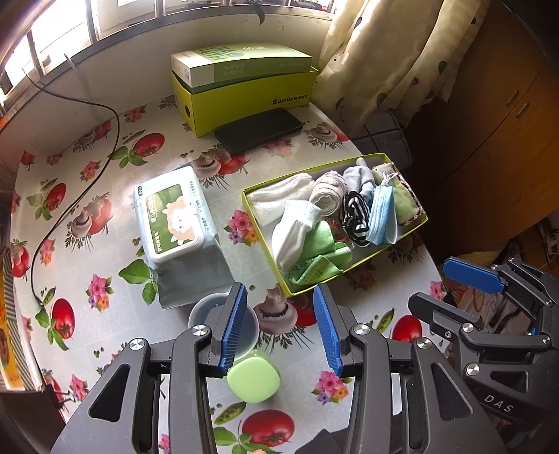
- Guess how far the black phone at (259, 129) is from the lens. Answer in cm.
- 36.8 cm
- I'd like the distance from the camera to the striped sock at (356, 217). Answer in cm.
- 27.8 cm
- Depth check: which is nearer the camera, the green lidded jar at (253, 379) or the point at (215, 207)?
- The green lidded jar at (253, 379)
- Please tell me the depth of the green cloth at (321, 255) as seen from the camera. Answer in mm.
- 251 mm
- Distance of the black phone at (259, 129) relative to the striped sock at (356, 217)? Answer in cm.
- 24.1 cm
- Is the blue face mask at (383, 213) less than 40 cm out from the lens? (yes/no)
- Yes
